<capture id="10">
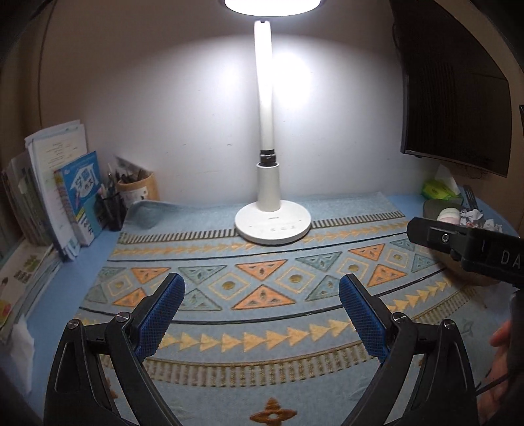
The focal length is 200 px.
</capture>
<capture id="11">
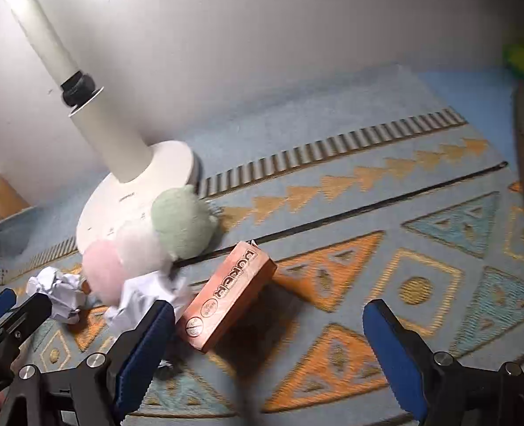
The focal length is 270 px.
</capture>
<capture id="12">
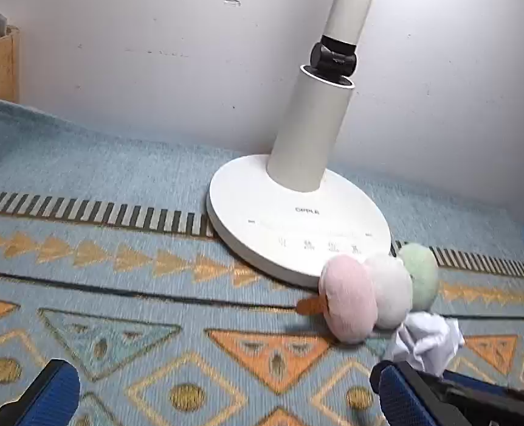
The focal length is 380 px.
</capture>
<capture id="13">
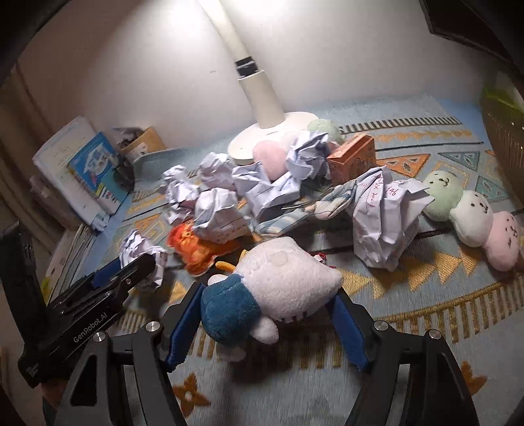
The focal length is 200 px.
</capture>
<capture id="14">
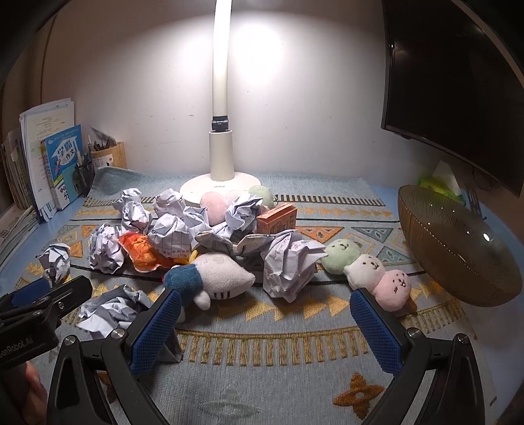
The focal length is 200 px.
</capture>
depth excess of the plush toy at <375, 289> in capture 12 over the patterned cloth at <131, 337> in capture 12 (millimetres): 41
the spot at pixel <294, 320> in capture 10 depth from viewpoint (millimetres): 226
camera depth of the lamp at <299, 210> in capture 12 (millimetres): 297
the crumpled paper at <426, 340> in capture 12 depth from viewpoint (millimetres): 187
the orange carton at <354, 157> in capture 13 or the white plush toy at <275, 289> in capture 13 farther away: orange carton
